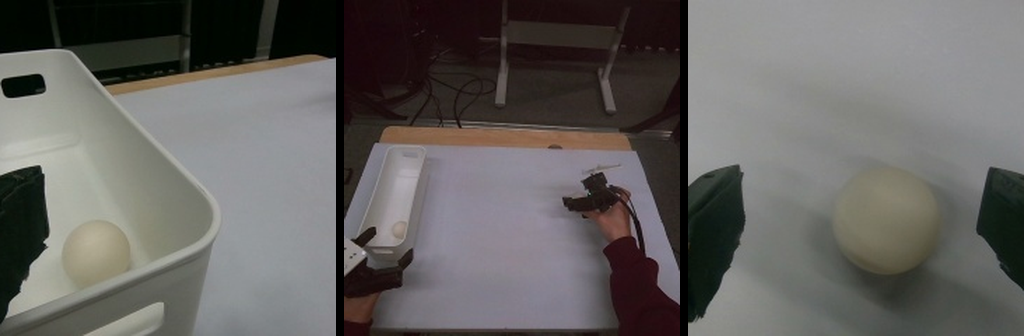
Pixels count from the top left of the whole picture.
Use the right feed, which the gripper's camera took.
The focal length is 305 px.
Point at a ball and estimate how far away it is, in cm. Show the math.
Pixel: (887, 222)
Opposite edges: (833, 210), (939, 231)
Span in pixels = √((939 − 833)² + (231 − 210)²) = 108 px
True span ≈ 3.8 cm
Depth = focal length × true span ÷ span in pixels = 305 × 3.8 ÷ 108 = 10.7 cm
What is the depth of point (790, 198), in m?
0.14
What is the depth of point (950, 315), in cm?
12.2
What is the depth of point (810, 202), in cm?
14.3
